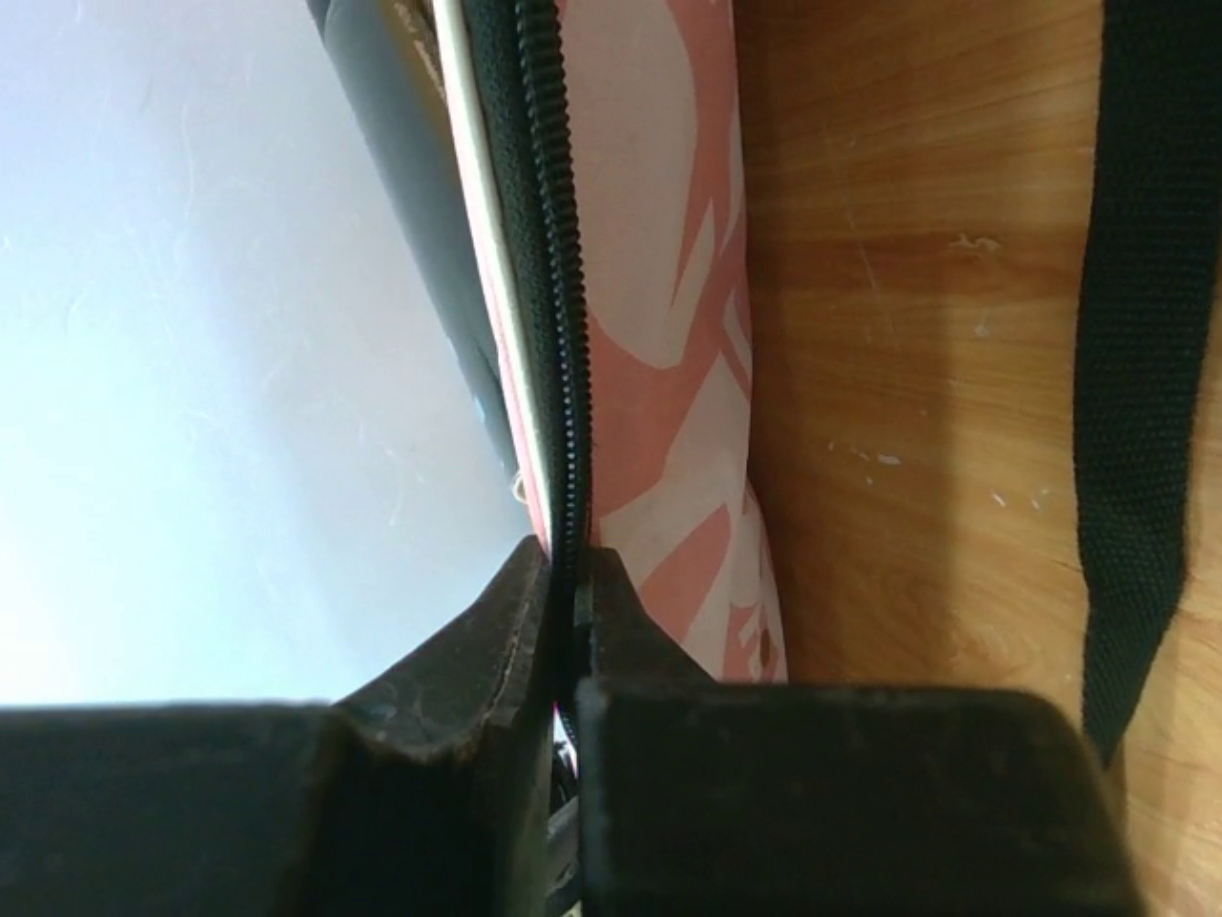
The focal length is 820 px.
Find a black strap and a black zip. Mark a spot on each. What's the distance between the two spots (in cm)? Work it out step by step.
Black strap: at (1167, 37), depth ≈ 12.5 cm
Black zip: at (526, 176), depth ≈ 10.1 cm
Offset across the image ≈ 10.1 cm
Depth offset = 12.5 - 10.1 = 2.4 cm
Distance = √(offset across the image² + depth offset²) = √(10.1² + 2.4²) = 10.4 cm
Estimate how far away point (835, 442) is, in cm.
24.6
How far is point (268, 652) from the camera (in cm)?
72.1
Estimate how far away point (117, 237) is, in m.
0.615
